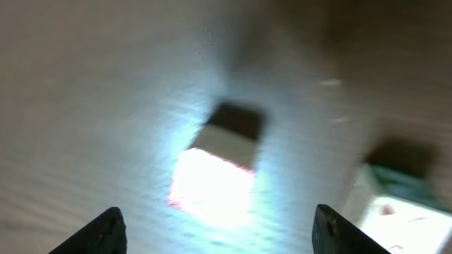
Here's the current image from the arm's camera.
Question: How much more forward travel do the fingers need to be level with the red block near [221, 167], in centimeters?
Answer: 3.8 cm.

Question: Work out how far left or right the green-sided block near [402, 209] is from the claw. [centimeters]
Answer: Right 7.2 cm.

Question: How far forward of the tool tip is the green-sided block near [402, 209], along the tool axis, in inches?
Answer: 0.9 in.

